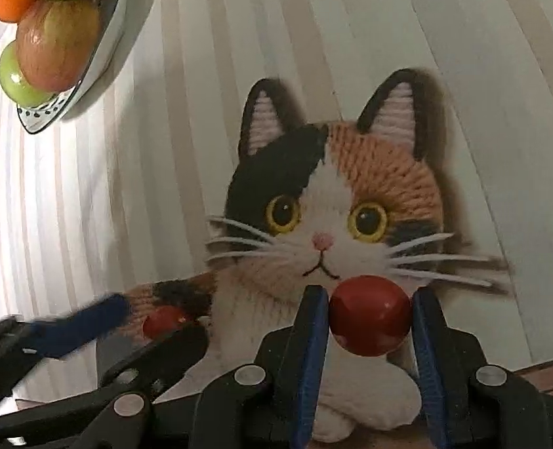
<question>Give me the range from the camera to pixel x=109, y=93.
[A] 6.5 inches
[B] 10.0 inches
[C] 15.6 inches
[D] 24.2 inches</question>
<answer>B</answer>
<question>distance camera pixel x=145, y=322
[A] 7.8 inches
[B] 11.8 inches</question>
<answer>A</answer>
<question>What's the distance to pixel x=313, y=90 from the camera position?
[A] 3.3 inches
[B] 6.7 inches</question>
<answer>B</answer>
<question>closer to camera: pixel x=166, y=303 or pixel x=550, y=342?
[A] pixel x=166, y=303
[B] pixel x=550, y=342</question>
<answer>B</answer>
<question>I want to know how far pixel x=492, y=26 is from the camera.
[A] 5.1 inches
[B] 8.8 inches</question>
<answer>A</answer>
<question>What's the distance to pixel x=378, y=109 from the camera position?
[A] 10.8 inches
[B] 6.1 inches</question>
<answer>B</answer>
